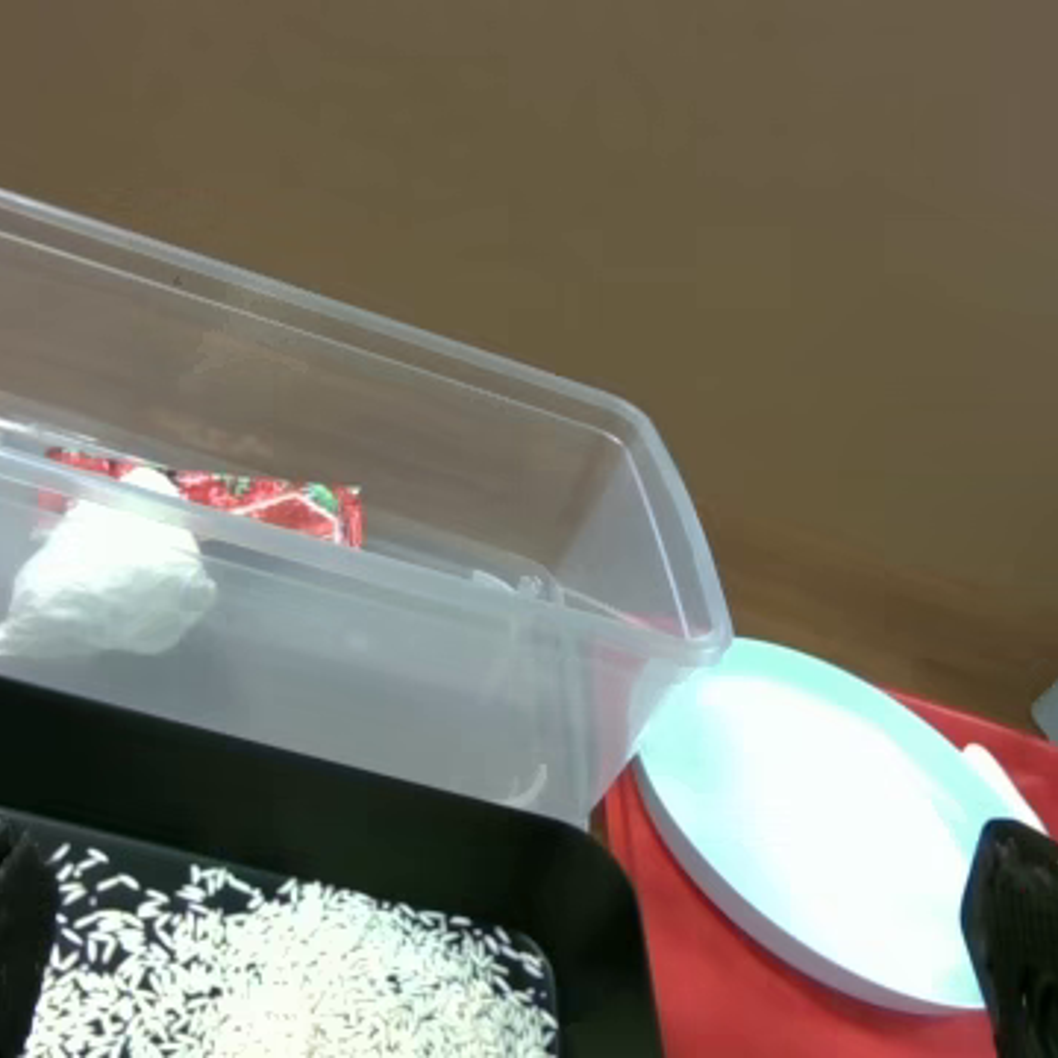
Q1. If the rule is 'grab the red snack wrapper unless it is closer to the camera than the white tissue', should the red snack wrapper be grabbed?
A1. Yes.

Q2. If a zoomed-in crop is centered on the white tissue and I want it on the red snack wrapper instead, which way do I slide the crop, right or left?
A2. Right.

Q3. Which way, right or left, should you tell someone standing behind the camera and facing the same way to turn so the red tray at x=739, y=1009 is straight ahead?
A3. Right.

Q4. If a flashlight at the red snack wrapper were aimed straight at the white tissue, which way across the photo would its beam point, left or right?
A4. Left.

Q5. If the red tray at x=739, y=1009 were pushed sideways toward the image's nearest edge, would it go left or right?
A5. Right.

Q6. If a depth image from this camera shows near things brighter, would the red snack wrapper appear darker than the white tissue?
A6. Yes.

